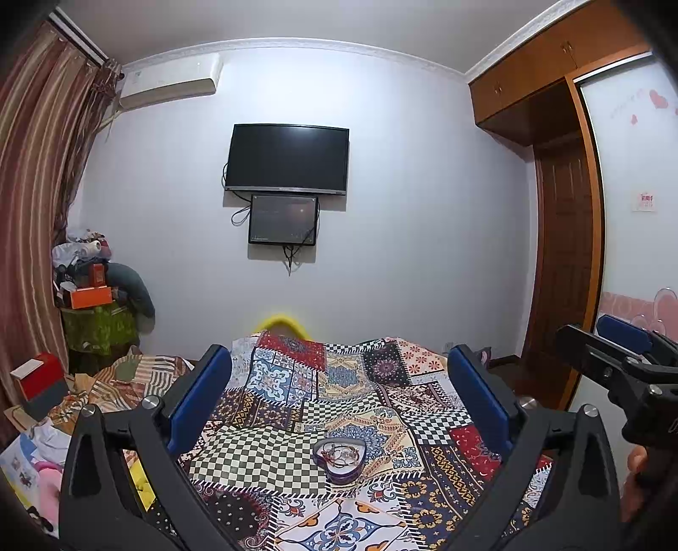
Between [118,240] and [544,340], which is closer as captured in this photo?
[118,240]

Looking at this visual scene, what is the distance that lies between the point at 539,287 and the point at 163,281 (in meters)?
2.87

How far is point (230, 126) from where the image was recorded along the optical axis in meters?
1.39

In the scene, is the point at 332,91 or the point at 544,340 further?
the point at 544,340

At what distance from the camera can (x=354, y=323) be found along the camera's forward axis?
5.449 feet

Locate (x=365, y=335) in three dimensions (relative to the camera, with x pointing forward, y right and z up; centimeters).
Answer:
(168.4, 17.3, -41.2)

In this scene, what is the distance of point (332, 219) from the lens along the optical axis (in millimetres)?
1563

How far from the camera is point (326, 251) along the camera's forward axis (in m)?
1.58

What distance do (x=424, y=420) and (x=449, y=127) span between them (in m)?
1.94

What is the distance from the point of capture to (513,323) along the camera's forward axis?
6.282ft

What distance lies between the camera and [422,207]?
1.65 m

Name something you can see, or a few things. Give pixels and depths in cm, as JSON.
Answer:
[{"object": "patchwork bedspread", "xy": [297, 407], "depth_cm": 61.7}, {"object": "purple heart-shaped box", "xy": [340, 460], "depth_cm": 37.7}]

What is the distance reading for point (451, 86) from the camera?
1.59 m

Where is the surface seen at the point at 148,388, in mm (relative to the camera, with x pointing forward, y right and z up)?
(736, -749, -452)

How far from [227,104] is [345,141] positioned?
854mm

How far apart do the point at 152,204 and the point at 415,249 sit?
179.3 centimetres

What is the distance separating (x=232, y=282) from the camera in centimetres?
150.5
